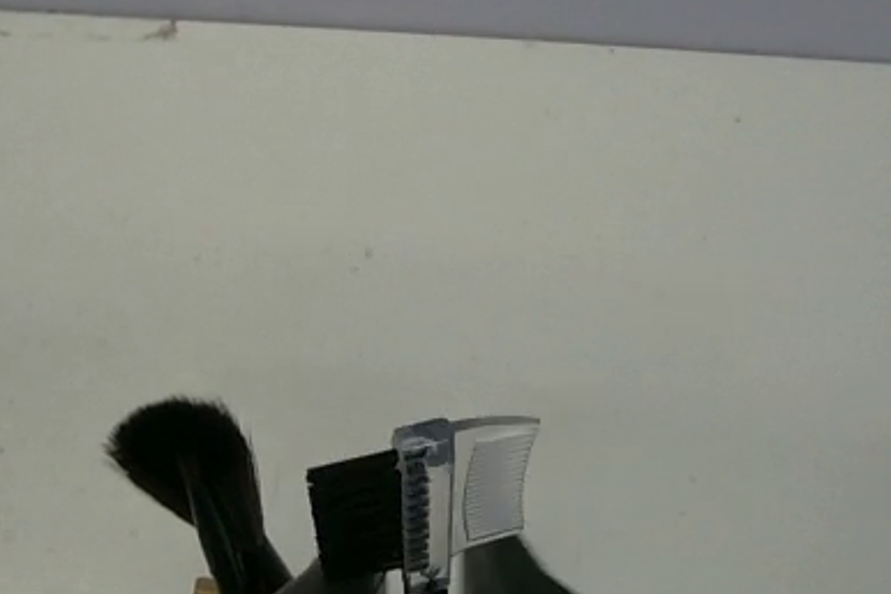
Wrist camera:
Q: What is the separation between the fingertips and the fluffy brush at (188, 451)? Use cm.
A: 5.3
